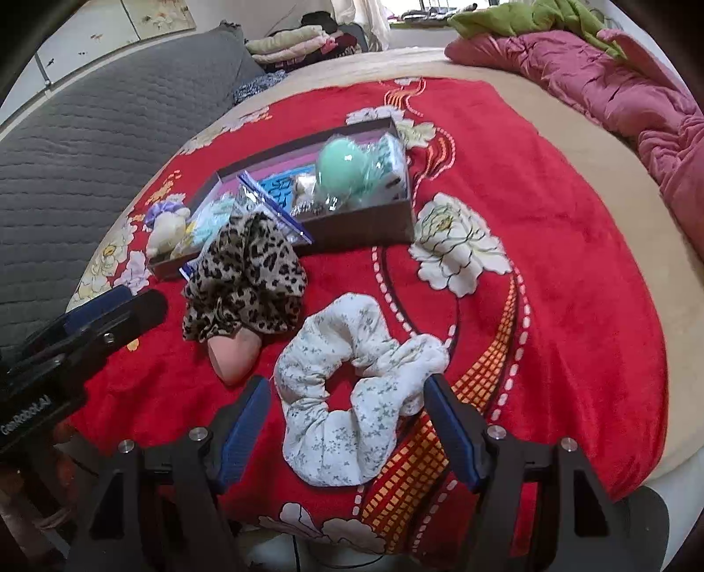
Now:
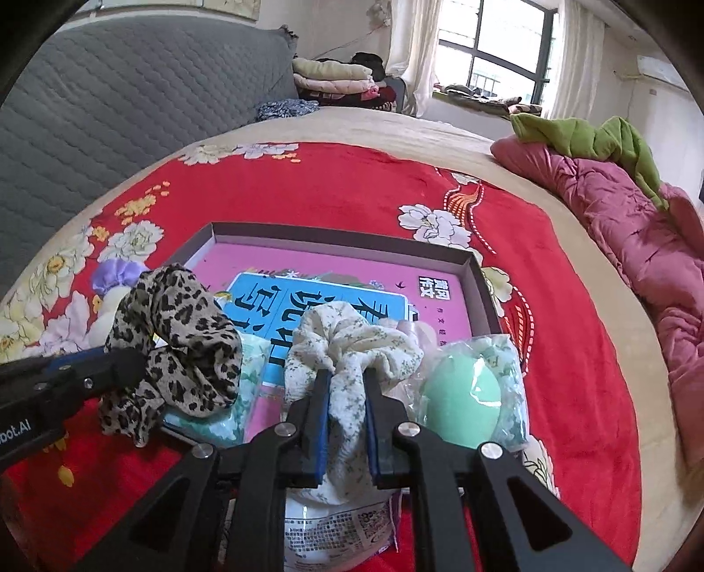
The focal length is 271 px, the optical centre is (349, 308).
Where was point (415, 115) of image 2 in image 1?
[381, 49]
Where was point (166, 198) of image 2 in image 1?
[180, 178]
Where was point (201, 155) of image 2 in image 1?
[196, 144]
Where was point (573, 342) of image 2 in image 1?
[502, 149]
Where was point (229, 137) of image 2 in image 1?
[215, 125]
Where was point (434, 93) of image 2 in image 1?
[392, 25]
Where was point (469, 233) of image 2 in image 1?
[403, 111]
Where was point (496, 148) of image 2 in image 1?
[449, 52]
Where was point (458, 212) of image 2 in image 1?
[395, 103]
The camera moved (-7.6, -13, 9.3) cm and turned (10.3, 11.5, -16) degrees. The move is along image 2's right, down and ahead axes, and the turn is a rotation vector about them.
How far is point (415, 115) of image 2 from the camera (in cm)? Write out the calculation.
In image 1: (381, 49)
Lens distortion: too large to triangulate
Estimated depth ≈ 181.8 cm
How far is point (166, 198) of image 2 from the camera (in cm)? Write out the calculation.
In image 1: (180, 178)
Lens distortion: too large to triangulate
Estimated depth ≈ 34.9 cm
